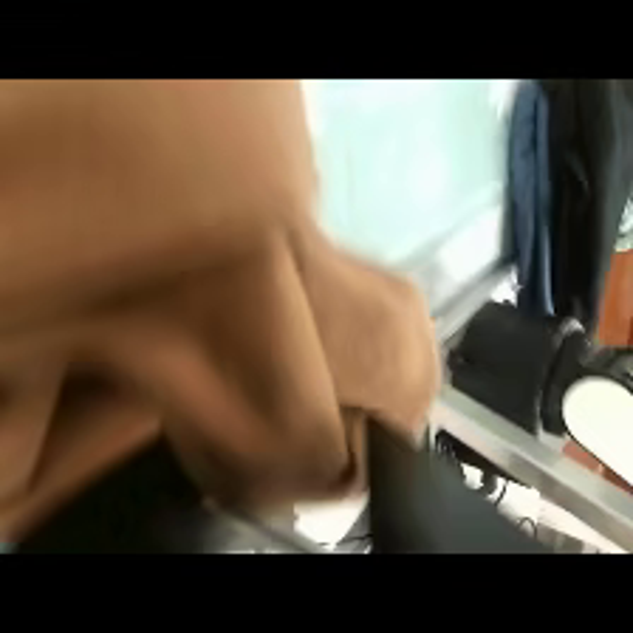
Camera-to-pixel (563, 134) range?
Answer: 22.2 inches
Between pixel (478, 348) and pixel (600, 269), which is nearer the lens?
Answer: pixel (478, 348)
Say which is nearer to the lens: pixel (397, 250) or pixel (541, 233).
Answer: pixel (397, 250)
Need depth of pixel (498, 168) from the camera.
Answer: 22.2 inches
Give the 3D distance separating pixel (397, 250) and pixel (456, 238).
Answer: 3.6 inches
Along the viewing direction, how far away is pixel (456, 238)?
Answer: 21.1 inches
